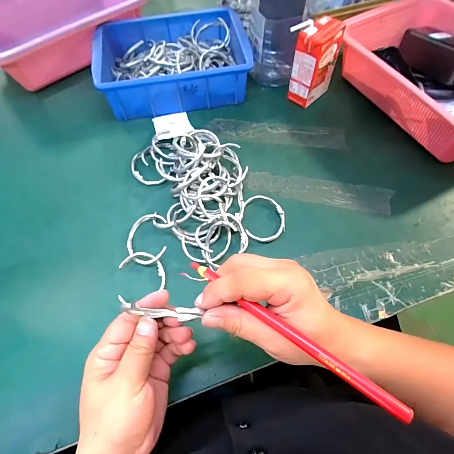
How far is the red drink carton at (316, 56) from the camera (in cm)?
45.1
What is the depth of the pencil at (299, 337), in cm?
19.3
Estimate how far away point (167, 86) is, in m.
0.45
